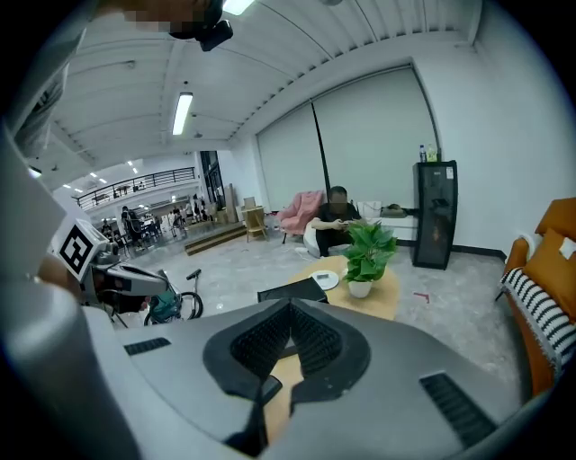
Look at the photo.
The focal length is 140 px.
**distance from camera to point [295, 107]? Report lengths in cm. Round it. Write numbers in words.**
two hundred twelve centimetres

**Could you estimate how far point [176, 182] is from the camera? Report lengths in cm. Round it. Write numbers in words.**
four hundred ninety-five centimetres

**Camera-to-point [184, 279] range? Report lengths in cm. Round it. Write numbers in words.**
one hundred seventy-three centimetres

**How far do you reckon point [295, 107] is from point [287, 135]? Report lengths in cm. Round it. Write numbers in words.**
fifty-nine centimetres

